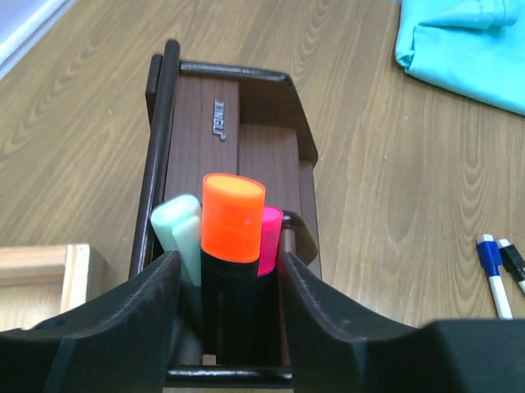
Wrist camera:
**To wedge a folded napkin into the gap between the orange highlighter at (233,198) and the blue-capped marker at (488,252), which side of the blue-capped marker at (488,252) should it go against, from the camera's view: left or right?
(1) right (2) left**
2

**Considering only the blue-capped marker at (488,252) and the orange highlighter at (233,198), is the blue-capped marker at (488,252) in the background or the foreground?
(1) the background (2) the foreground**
1

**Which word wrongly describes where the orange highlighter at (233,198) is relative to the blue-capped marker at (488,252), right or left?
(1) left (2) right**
2

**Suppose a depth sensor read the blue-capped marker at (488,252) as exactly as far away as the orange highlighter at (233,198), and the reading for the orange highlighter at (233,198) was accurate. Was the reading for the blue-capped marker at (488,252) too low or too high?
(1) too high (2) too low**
2

